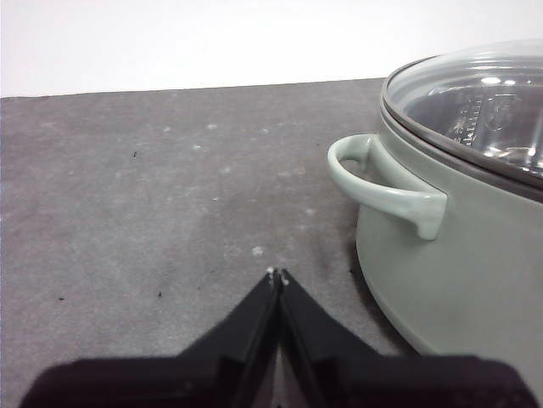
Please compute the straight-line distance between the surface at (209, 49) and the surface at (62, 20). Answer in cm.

24.6 cm.

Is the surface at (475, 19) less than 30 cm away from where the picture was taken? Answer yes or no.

No.

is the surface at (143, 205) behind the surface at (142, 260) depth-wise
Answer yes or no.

Yes.

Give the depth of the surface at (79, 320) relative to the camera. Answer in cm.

27.5 cm.

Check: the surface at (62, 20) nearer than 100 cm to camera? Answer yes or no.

Yes.

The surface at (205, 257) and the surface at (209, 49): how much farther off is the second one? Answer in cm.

37.4 cm.

